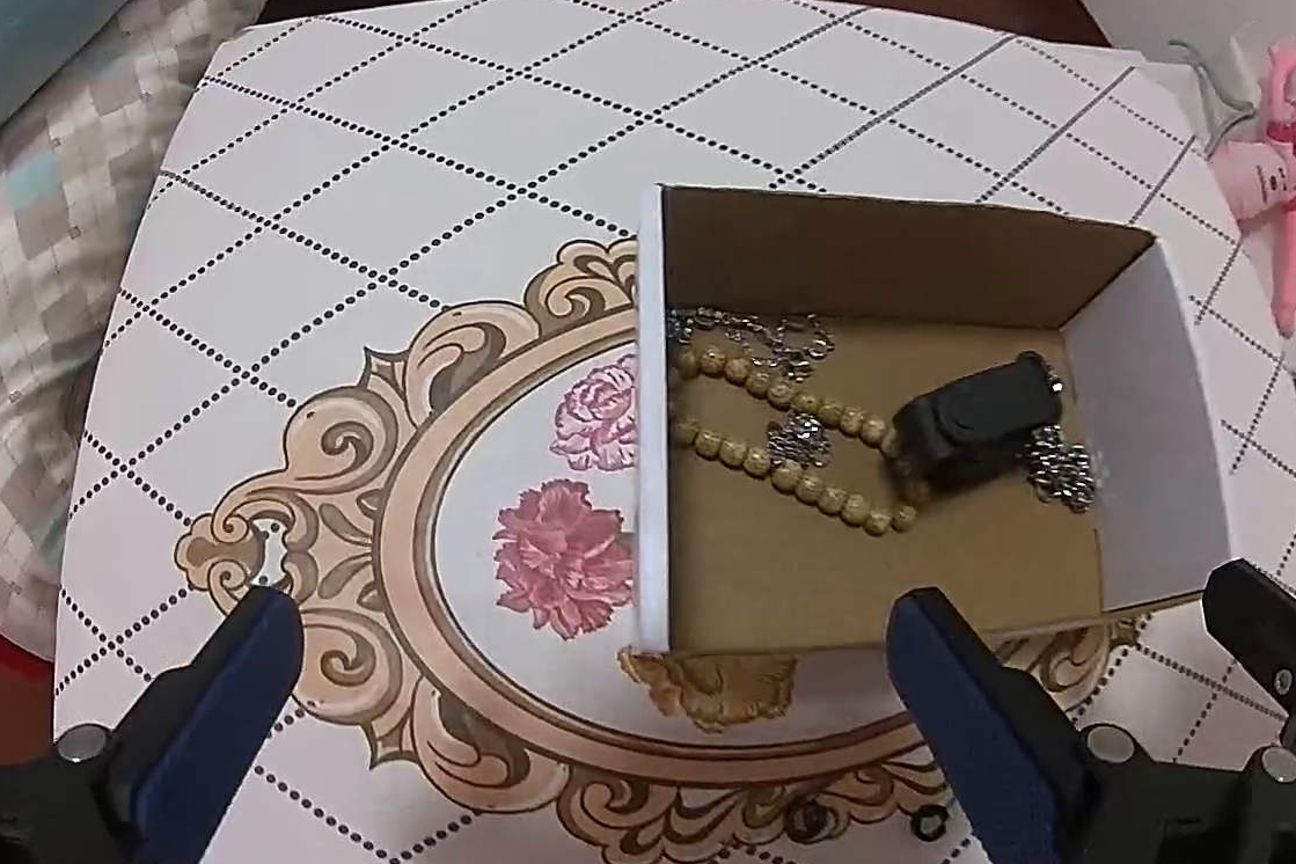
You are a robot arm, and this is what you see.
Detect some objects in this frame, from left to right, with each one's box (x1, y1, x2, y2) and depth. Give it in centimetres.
open cardboard box: [636, 186, 1233, 653], 22.5 cm
wooden bead necklace: [669, 345, 918, 537], 21.8 cm
black ring: [909, 804, 950, 843], 17.9 cm

